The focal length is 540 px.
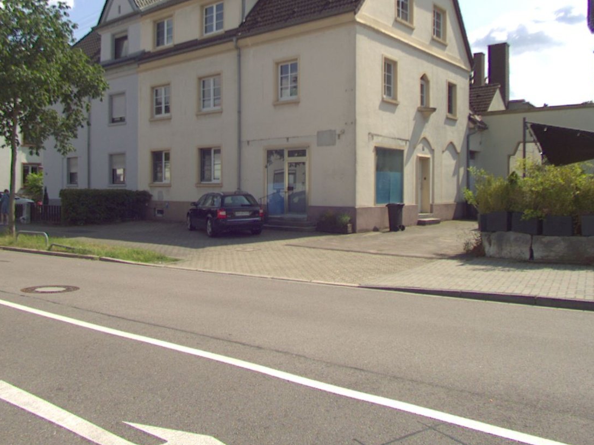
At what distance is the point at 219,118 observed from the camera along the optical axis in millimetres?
21891

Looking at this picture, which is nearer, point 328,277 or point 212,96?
point 328,277

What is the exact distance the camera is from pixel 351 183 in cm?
1834

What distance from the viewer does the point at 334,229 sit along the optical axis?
1820cm

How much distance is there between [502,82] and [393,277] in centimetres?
3053

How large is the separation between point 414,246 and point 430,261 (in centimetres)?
278

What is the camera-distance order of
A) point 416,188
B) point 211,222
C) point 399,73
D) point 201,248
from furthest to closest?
point 416,188 → point 399,73 → point 211,222 → point 201,248

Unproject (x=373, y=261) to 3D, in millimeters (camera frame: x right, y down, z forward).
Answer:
(1675, 849, 12467)

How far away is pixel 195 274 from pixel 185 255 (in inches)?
115

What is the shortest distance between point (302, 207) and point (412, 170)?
16.0 feet

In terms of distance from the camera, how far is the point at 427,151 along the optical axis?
22841mm

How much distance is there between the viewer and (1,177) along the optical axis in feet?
117

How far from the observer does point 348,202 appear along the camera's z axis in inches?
726

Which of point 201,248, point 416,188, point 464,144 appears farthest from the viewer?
point 464,144

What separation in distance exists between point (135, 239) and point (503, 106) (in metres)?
22.8

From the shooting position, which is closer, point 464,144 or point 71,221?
point 71,221

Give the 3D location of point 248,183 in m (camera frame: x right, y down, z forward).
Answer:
(-1.94, -1.50, 21.09)

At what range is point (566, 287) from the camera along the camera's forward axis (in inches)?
350

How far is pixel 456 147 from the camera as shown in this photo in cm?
2520

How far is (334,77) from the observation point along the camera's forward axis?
60.8 feet

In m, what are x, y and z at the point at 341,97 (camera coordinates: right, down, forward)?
(1.48, -4.11, 18.41)

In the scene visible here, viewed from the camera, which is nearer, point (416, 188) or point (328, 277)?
point (328, 277)

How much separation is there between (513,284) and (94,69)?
14.0m
